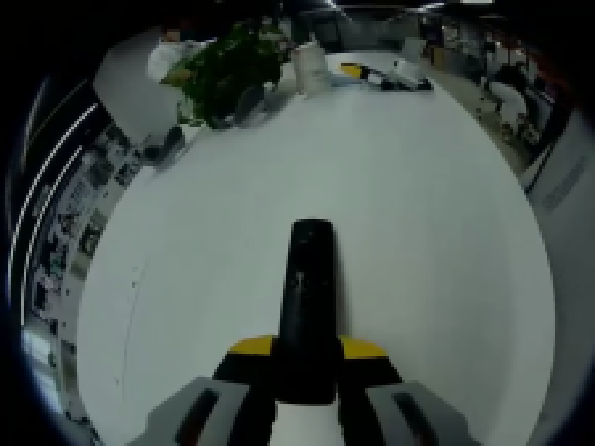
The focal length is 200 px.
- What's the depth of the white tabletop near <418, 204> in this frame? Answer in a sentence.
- The distance from the camera to the white tabletop near <418, 204> is 6.8 inches.
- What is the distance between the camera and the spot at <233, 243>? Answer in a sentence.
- The estimated depth of the spot at <233, 243> from the camera is 8.3 inches.
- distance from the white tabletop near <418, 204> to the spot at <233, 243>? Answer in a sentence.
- The direct distance between the white tabletop near <418, 204> and the spot at <233, 243> works out to 8.0 inches.
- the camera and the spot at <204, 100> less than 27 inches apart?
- Yes.
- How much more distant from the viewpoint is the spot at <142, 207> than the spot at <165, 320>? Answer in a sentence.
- Behind the spot at <165, 320>, at a greater camera distance, sits the spot at <142, 207>, by 7.0 inches.
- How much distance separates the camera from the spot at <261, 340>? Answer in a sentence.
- The distance between the lens and the spot at <261, 340> is 3.7 inches.
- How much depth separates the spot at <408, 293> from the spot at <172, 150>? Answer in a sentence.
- The spot at <172, 150> is more remote from the camera than the spot at <408, 293> by 10.9 inches.
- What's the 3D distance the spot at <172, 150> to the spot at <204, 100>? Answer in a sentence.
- As the crow flies, the spot at <172, 150> to the spot at <204, 100> is 6.8 inches.
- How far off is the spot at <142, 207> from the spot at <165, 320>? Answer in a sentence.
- The 3D distance between the spot at <165, 320> and the spot at <142, 207> comes to 13.7 inches.
